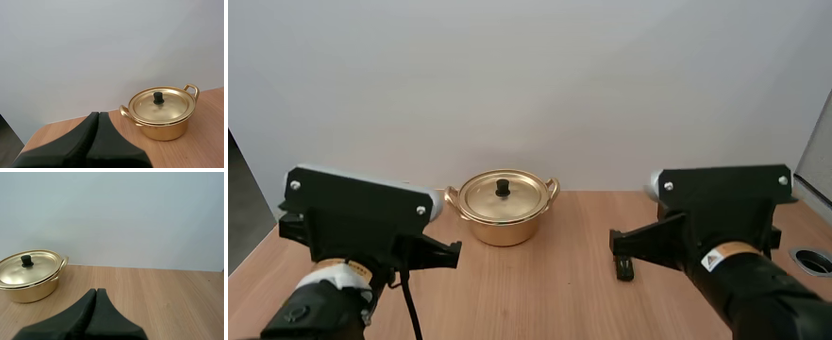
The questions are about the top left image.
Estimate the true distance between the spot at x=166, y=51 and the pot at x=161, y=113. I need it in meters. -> 0.211 m.
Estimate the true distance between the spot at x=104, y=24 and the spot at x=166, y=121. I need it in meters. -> 0.310 m.
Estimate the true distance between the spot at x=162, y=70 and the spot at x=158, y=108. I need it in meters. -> 0.167 m.
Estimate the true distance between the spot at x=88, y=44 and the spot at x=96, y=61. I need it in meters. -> 0.057 m.
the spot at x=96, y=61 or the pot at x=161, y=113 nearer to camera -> The pot at x=161, y=113.
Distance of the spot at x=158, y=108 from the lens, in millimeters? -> 343 mm.
